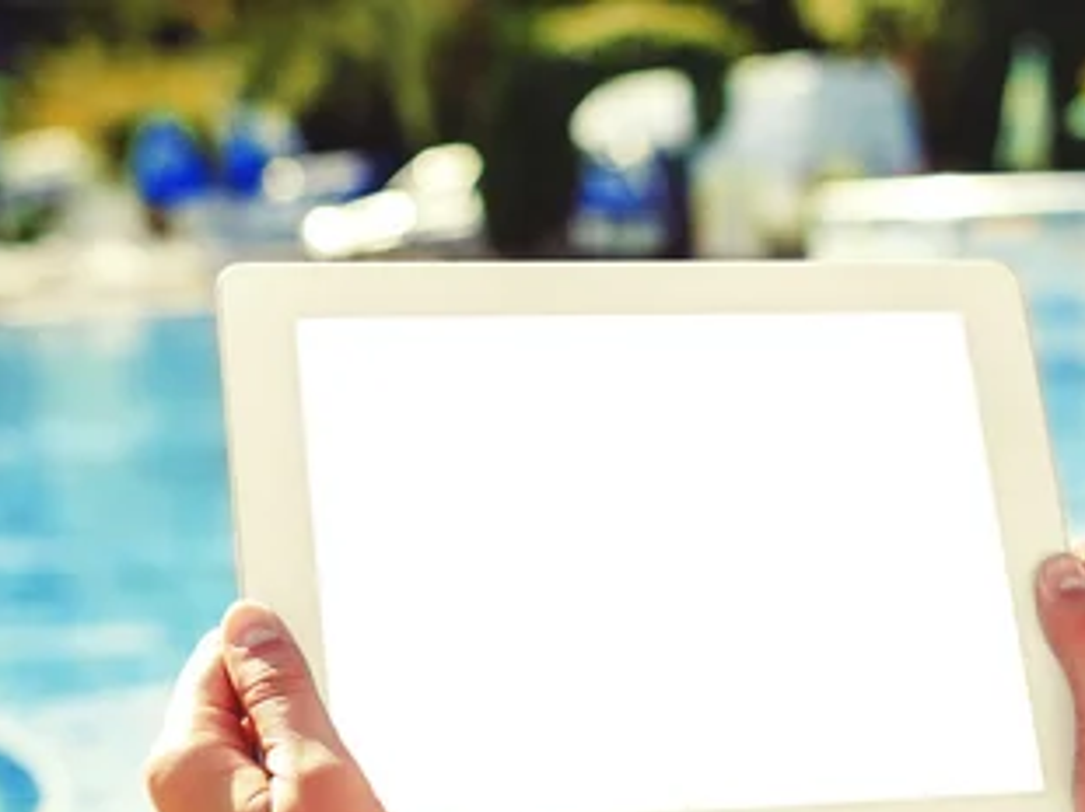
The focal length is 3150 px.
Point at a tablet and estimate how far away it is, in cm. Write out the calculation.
Position in the image: (659, 558)
Edges: (232, 453), (1051, 656)
Apparent size = √((1051 − 232)² + (656 − 453)²) = 844 px
Actual size ≈ 25.0 cm
Distance = focal length × actual size / apparent size = 3150 × 25.0 / 844 = 93.3 cm
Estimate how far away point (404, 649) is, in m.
0.911
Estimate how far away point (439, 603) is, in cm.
91.5
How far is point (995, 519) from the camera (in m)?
0.945
